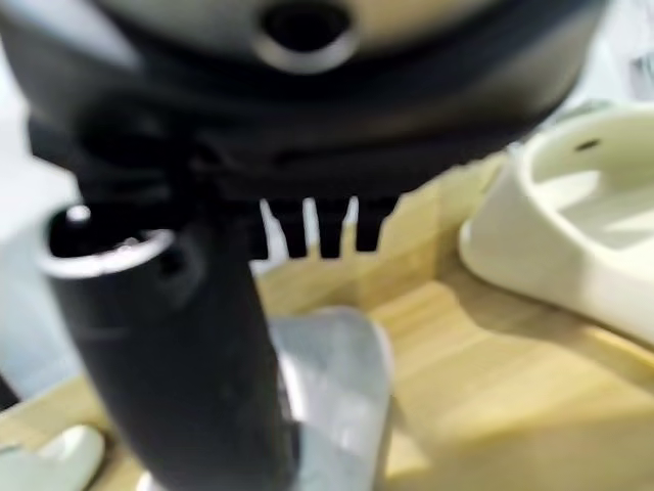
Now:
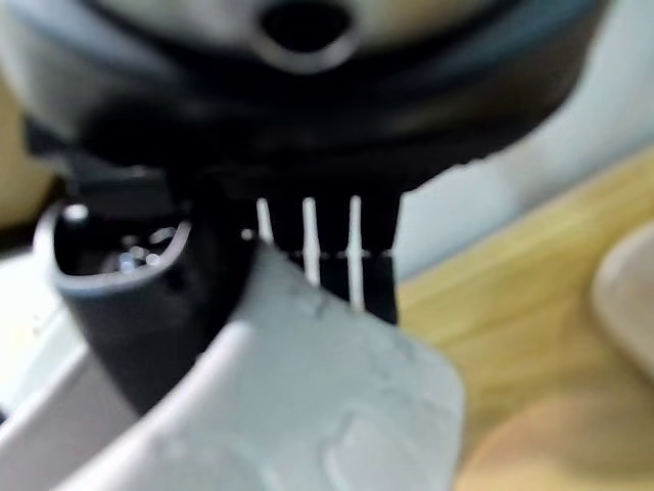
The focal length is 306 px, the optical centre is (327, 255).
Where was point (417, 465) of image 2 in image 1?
out of view
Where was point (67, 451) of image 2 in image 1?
out of view
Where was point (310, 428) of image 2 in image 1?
out of view
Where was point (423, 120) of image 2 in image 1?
on the gripper
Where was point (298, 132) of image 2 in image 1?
on the gripper
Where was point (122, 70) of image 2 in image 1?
on the gripper
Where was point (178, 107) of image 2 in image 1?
on the gripper
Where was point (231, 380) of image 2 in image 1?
out of view
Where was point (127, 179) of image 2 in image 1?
moved
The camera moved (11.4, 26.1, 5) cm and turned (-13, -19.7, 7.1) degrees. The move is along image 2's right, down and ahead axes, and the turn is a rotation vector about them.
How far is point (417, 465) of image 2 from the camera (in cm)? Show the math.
Same point in image 1: out of view, so can't triangulate
Depth ≈ 6.6 cm
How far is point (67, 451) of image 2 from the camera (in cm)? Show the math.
Same point in image 1: out of view, so can't triangulate
Depth ≈ 8.2 cm
